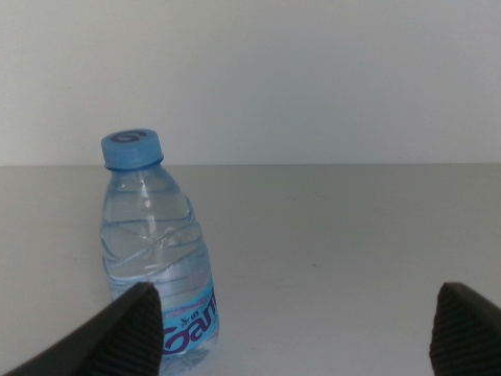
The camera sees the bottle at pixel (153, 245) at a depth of 27.4 cm.
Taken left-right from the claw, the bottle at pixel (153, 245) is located 7.6 cm left.
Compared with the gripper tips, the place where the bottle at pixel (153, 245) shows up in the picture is higher.
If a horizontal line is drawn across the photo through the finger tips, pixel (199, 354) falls below it.
